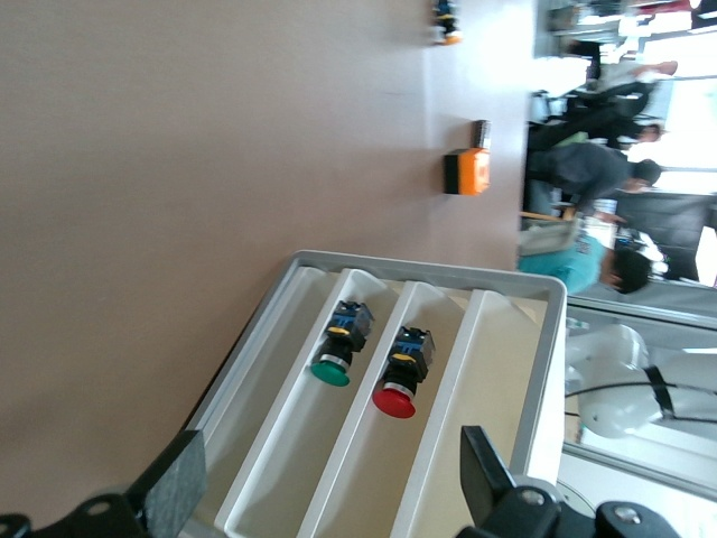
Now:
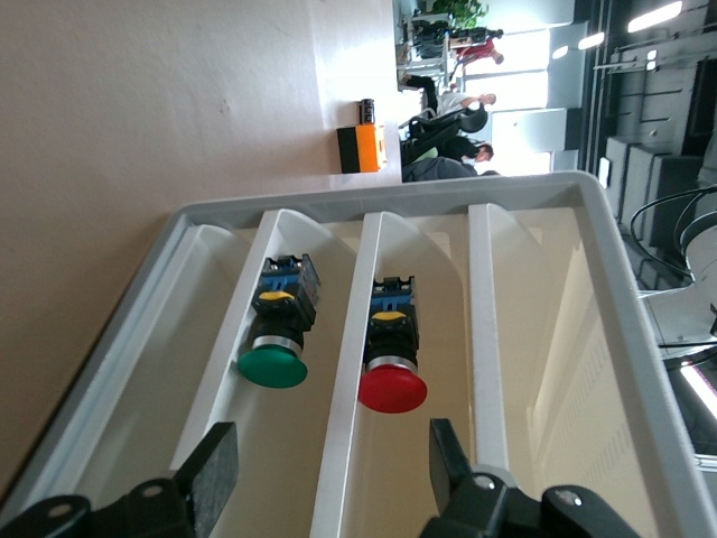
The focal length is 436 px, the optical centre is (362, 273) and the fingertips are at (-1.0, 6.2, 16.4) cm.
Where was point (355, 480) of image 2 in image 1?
[363, 451]
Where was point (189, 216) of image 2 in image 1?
[300, 260]
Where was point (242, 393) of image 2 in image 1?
[311, 384]
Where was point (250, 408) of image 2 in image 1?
[315, 392]
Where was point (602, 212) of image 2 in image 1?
[556, 315]
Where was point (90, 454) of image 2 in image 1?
[226, 409]
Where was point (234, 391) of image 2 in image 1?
[306, 383]
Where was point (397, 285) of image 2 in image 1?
[417, 334]
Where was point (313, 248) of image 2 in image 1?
[373, 293]
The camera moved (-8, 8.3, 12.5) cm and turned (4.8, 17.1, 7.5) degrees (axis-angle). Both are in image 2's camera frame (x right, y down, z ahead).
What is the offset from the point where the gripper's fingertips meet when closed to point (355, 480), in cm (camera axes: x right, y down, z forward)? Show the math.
In image 1: (363, 451)
Lens distortion: small
Corrected for the turn = (363, 451) rotated by (-4.8, -17.1, -7.5) degrees = (255, 510)
Shift in x = 255 - 355 = -100 px
Pixels from centre = 255 - 362 = -107 px
Depth = (focal length * move right - pixels from centre * move ahead) / shift = (436 * (-8) - (-107) * 12.5) / (-100) = (-3488 - (-1337.5)) / (-100) = -2150.5 / (-100) = 21.5 cm
Right of the camera = (x - centre x) * depth / focal length = (355 - 362) * 21.5 / 436 = -0.3 cm
Down from the camera = (y - centre y) * depth / focal length = (480 - 273) * 21.5 / 436 = 10.2 cm
Offset = (right, down, depth) - fingertips = (-0.3, 10.2, 21.5) - (-1.0, 6.2, 16.4) = (0.7, 4.0, 5.1) cm
If I closed now, would that point be between the fingertips? no
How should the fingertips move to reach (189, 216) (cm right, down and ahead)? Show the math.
In image 1: (300, 260)
Lens distortion: small
Corrected for the turn = (300, 260) rotated by (-4.8, -17.1, -7.5) degrees = (158, 315)
Shift in y = 315 - 216 = 99 px
Pixels from centre = 315 - 273 = 42 px
Depth = (focal length * move down - pixels from centre * move ahead) / shift = (436 * 8.3 - 42 * 12.5) / 99 = (3618.8 - 525) / 99 = 3093.8 / 99 = 31.3 cm
Right of the camera = (x - centre x) * depth / focal length = (189 - 362) * 31.3 / 436 = -12.4 cm
Down from the camera = (y - centre y) * depth / focal length = (216 - 273) * 31.3 / 436 = -4.1 cm
Offset = (right, down, depth) - fingertips = (-12.4, -4.1, 31.3) - (-1.0, 6.2, 16.4) = (-11.4, -10.3, 14.9) cm
If I closed now, would that point be between the fingertips? no
